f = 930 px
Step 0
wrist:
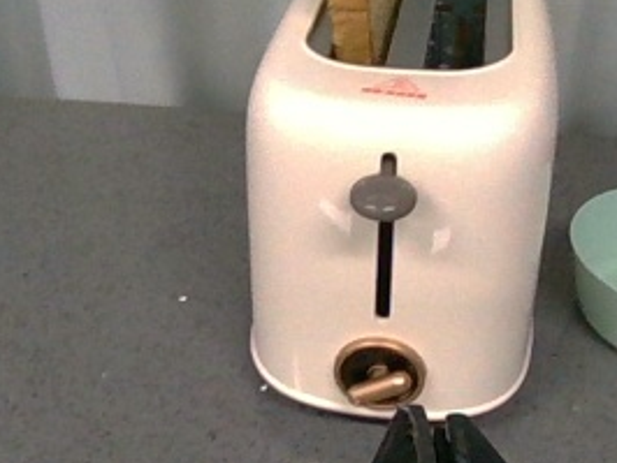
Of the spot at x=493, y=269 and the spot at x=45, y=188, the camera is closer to the spot at x=493, y=269.
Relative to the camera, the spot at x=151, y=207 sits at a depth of 60.2 centimeters.
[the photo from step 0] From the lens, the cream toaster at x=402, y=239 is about 35.7 centimeters away.
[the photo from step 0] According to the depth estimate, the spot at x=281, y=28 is 40.7 centimeters from the camera.
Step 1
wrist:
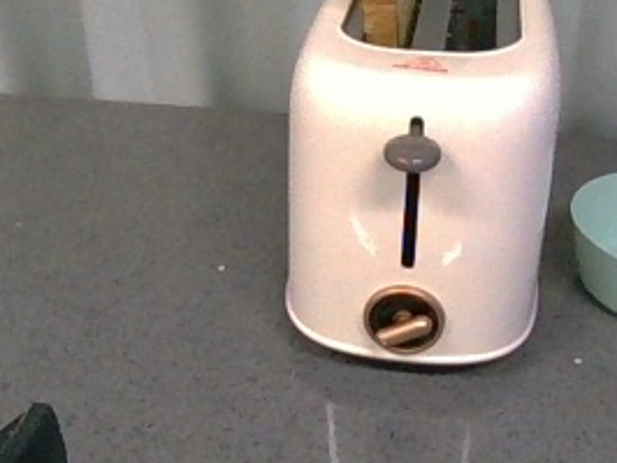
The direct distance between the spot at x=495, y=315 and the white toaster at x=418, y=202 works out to 7.8 centimeters.
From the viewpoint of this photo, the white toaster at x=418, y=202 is 41.5 centimeters away.
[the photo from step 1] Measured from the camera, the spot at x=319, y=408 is 45.9 centimeters away.
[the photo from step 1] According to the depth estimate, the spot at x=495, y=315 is 45.1 centimeters from the camera.
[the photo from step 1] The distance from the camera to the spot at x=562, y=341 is 50.4 centimeters.
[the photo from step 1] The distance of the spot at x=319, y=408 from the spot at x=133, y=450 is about 9.2 centimeters.
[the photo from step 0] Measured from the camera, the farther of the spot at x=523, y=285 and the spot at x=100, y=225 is the spot at x=100, y=225.
